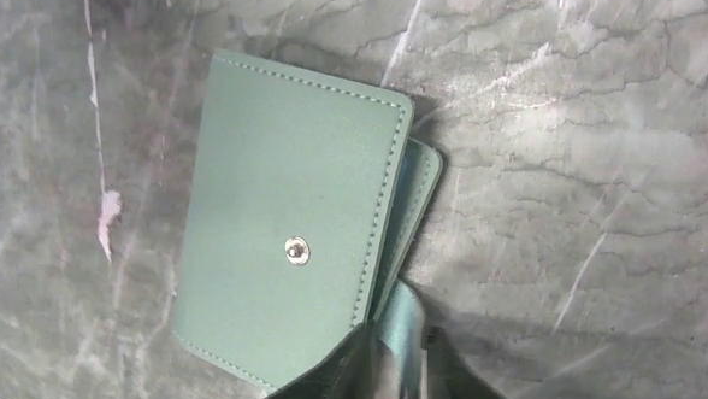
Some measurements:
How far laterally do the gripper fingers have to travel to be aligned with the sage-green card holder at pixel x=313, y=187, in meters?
0.026 to the left
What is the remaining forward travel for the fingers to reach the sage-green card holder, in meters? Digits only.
0.037
